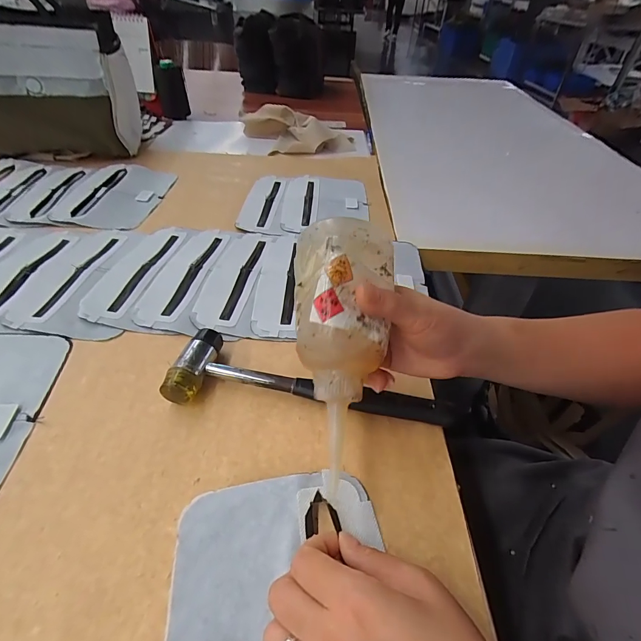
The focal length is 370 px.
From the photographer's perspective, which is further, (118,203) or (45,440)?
(118,203)

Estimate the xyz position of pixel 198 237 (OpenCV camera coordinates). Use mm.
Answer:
(-164, -112, 494)

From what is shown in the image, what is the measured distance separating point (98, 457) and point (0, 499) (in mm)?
61

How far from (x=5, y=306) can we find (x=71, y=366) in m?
0.12

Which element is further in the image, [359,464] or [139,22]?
[139,22]

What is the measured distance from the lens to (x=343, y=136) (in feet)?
2.58

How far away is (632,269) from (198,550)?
0.60 meters

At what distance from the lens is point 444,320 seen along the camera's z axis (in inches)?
9.79

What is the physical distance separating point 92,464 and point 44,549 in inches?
2.17

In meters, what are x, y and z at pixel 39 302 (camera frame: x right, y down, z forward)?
(-0.296, -0.019, 0.387)

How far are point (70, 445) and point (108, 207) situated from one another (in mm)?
388

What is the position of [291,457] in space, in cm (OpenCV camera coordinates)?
(-2.2, 10.5, 28.0)

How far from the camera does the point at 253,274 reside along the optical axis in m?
0.44

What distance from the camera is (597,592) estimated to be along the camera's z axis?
174 mm

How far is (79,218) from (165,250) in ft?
0.50

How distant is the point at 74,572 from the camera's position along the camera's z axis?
8.81 inches

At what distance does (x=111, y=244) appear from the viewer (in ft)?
1.57

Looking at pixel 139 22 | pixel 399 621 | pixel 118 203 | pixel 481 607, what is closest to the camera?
pixel 399 621

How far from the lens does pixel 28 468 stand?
267mm

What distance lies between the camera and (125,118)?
64.3 cm

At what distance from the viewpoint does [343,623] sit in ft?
0.56

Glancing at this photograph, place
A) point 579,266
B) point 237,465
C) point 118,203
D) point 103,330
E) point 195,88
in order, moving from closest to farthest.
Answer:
point 237,465
point 103,330
point 579,266
point 118,203
point 195,88
